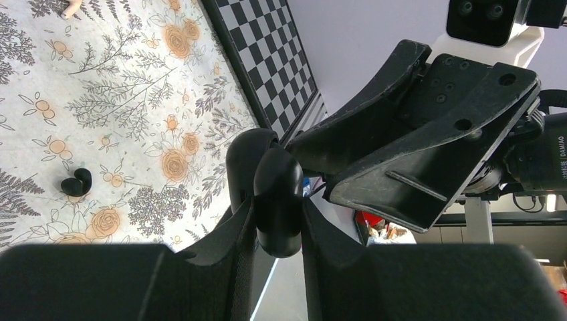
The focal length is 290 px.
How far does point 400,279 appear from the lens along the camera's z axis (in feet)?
0.114

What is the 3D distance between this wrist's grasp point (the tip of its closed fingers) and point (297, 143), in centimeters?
3.3

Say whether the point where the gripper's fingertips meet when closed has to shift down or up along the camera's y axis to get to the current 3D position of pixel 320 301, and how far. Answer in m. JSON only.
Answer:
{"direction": "down", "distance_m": 0.018}

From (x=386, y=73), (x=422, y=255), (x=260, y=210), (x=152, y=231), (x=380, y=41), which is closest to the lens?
(x=422, y=255)

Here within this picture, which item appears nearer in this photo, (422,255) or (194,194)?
(422,255)

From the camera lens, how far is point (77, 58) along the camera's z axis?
0.910ft

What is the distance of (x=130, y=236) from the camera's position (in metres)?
0.301

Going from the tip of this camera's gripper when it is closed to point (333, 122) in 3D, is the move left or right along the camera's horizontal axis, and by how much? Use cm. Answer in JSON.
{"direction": "right", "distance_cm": 3.1}

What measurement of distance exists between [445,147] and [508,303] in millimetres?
148

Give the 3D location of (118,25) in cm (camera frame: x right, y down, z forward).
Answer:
(-18.7, -15.6, 32.0)

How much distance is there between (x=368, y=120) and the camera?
182mm

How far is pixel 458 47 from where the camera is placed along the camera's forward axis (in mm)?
195

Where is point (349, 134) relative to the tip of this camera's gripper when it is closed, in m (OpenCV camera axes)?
(0.042, -0.037, 0.029)

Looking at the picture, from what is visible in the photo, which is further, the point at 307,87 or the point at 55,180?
the point at 307,87

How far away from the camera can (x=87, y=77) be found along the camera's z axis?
28.4 cm

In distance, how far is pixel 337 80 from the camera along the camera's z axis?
0.804m

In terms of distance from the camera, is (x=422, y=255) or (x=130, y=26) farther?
(x=130, y=26)

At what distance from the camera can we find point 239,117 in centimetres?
49.6

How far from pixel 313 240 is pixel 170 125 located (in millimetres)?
324

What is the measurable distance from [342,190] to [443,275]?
0.103m

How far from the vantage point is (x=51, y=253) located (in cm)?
3.3

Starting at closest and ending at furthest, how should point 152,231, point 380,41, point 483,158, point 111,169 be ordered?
point 483,158 → point 111,169 → point 152,231 → point 380,41

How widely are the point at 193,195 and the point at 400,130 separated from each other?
0.934ft

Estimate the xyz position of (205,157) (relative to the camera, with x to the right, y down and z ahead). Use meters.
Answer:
(-0.114, -0.009, 0.412)

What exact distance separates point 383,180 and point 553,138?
14.3 centimetres

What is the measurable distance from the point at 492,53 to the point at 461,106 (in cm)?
6.2

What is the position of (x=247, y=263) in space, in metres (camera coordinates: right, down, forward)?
(-0.013, 0.034, 0.098)
